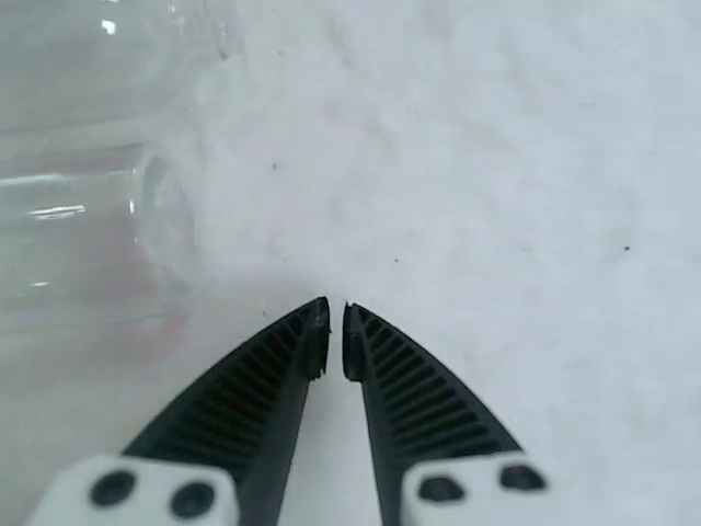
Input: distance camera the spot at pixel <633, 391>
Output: ~16.0 centimeters
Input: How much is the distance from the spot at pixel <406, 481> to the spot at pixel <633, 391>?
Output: ~11.7 centimeters
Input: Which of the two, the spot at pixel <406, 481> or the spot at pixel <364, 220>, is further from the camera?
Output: the spot at pixel <364, 220>
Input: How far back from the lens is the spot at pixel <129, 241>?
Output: ~15.4 centimeters
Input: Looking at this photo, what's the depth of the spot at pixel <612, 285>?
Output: ~16.4 centimeters
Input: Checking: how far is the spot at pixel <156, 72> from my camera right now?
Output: ~16.3 centimeters
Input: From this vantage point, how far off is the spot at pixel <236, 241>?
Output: ~16.1 centimeters
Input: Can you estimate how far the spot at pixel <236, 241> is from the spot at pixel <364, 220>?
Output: ~4.2 centimeters
